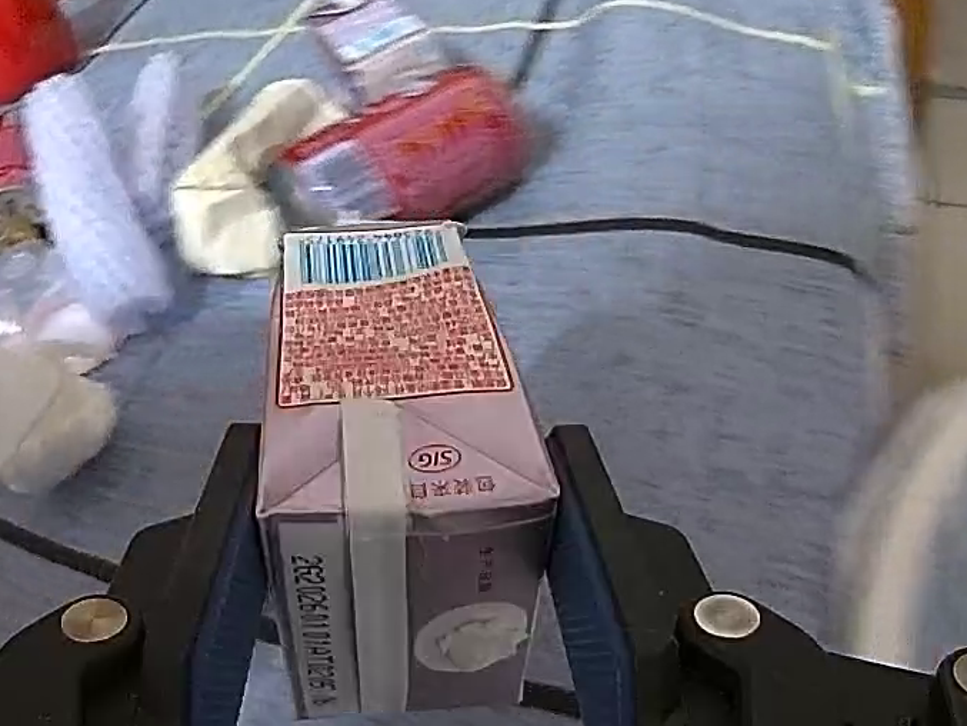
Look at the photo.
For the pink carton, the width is 36 millimetres.
